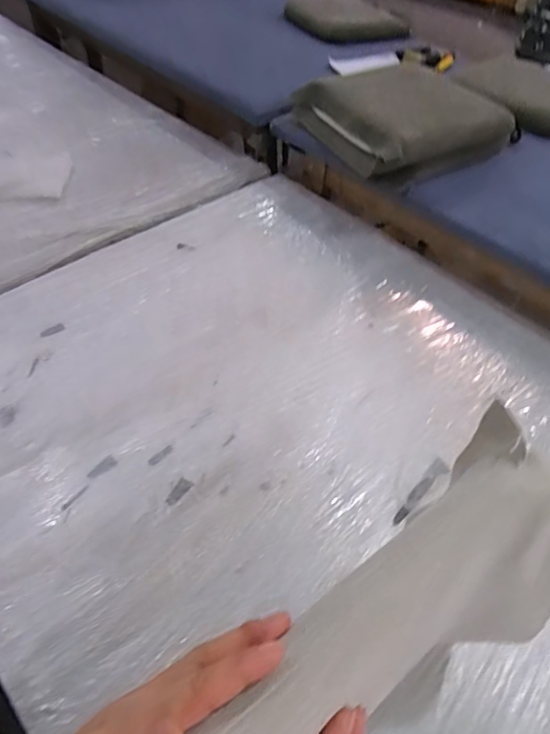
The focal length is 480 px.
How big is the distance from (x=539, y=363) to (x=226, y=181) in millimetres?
983

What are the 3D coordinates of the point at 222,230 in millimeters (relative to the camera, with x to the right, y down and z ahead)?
(-140, -367, 1299)

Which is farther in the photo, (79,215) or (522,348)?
(79,215)

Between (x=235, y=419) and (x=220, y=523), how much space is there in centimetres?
20.1

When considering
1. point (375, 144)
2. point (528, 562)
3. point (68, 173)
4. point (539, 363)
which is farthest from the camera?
point (68, 173)

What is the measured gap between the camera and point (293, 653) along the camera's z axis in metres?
0.29

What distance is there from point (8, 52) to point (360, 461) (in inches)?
89.74

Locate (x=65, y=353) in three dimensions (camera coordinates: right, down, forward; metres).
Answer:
(-0.432, -0.027, 0.999)

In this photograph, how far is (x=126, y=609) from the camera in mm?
702

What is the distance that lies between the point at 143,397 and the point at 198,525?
0.28 meters

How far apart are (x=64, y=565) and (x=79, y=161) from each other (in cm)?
115.3

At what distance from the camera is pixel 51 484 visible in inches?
32.26

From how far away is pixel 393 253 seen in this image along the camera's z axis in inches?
49.80

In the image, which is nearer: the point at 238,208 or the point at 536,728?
the point at 536,728

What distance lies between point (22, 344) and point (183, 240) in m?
0.47

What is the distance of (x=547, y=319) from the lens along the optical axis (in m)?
1.13

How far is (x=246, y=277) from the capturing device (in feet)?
3.87

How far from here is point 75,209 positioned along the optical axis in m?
1.31

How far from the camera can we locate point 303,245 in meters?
1.26

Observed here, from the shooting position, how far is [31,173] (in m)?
1.36

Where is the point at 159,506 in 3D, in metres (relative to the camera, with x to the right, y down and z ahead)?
(-0.191, 0.230, 0.800)

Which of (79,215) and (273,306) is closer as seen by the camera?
(273,306)

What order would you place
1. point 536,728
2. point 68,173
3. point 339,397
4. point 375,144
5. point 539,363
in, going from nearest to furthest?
point 536,728 → point 339,397 → point 539,363 → point 375,144 → point 68,173
